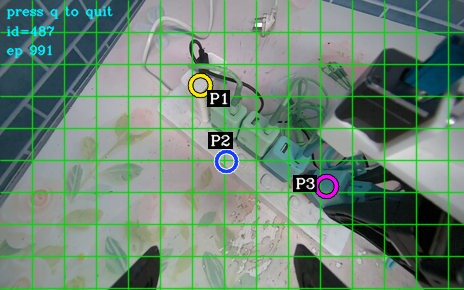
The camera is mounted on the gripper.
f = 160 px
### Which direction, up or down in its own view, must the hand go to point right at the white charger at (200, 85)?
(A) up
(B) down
(A)

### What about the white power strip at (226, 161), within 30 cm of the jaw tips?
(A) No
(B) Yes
(B)

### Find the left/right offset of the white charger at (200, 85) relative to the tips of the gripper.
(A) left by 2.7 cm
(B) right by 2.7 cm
(A)

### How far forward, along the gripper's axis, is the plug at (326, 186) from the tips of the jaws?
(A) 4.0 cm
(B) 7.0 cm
(B)

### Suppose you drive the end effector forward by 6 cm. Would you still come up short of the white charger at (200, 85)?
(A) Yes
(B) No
(A)

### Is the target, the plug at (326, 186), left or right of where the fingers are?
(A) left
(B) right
(B)

